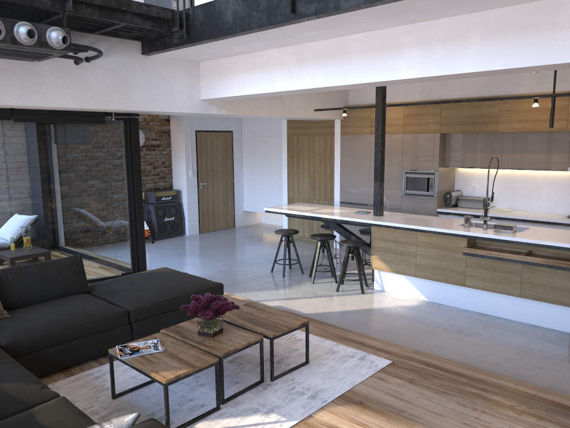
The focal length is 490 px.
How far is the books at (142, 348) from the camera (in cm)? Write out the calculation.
Opposite edges: (117, 352), (161, 344)
True size ≈ 29.7 cm
Size in the image = √((161 − 117)² + (352 − 344)²) = 45 px
Depth = focal length × true size / size in the image = 490 × 29.7 / 45 = 323.4 cm
